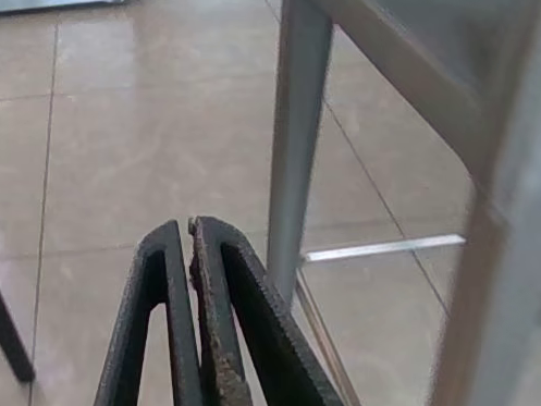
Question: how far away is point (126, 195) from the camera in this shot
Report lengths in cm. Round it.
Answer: It's about 129 cm away.

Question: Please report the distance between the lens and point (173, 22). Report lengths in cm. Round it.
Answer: It's roughly 195 cm from the lens.

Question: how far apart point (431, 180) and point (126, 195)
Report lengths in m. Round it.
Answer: Just about 0.56 m.

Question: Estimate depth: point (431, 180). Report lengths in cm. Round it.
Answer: Looks like 136 cm.

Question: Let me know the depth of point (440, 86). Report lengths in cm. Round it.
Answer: I'd say 42 cm.

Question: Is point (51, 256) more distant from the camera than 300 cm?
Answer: no

